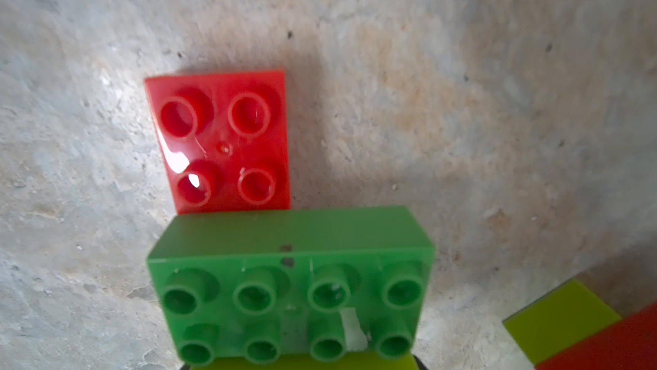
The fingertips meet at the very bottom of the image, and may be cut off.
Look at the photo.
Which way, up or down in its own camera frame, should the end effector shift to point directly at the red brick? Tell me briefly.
Up, as the camera sees it.

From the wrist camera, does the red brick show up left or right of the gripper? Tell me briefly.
Left.

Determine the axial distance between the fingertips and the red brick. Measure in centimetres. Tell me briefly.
About 0.8 cm along the axis.

